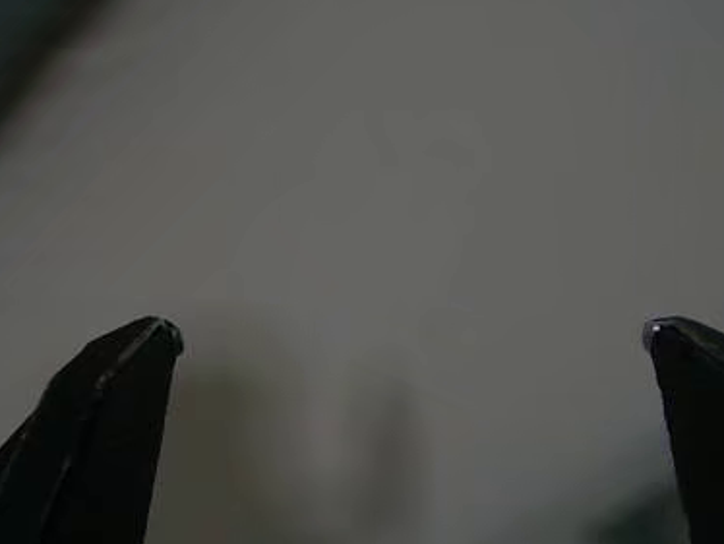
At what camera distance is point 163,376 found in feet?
0.36

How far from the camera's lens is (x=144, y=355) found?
0.10m

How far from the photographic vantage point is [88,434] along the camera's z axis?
0.260 feet

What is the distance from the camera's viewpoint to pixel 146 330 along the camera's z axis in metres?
0.10

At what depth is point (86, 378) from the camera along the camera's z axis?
86 mm

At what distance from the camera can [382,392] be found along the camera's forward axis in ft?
0.97

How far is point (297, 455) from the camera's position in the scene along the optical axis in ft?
0.94

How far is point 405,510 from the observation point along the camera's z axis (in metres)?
0.29

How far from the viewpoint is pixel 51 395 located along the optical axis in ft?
0.27
